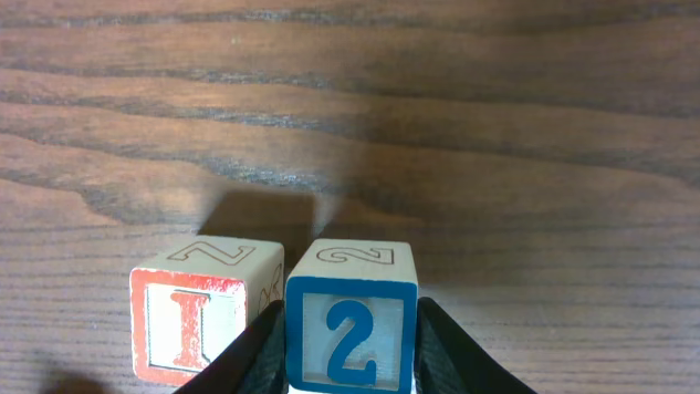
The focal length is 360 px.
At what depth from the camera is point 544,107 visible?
0.098m

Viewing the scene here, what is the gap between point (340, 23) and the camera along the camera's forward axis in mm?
100

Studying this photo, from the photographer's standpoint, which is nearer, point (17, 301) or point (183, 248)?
point (183, 248)

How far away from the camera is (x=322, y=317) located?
81 mm

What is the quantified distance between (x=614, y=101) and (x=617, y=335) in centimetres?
6.8

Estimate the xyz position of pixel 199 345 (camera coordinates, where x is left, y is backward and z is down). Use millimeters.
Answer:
(36, -86, 36)

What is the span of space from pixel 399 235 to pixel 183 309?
6.1 cm

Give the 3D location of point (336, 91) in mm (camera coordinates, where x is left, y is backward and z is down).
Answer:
(4, -103, -31)

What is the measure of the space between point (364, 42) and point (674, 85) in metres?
0.083

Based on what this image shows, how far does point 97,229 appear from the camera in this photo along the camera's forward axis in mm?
118

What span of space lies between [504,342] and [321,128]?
0.280 feet

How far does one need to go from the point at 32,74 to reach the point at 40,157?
0.026 metres

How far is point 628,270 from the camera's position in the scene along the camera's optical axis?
103 millimetres

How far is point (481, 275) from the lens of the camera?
107 millimetres

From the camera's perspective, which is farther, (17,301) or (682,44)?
(17,301)

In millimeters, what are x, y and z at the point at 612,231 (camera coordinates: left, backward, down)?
(-74, -101, 10)

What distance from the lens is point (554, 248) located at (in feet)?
0.340

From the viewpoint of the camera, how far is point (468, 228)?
0.106 metres

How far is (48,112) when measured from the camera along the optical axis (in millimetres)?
114

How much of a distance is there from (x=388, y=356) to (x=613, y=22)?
0.102 m

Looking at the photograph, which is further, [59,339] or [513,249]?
[59,339]
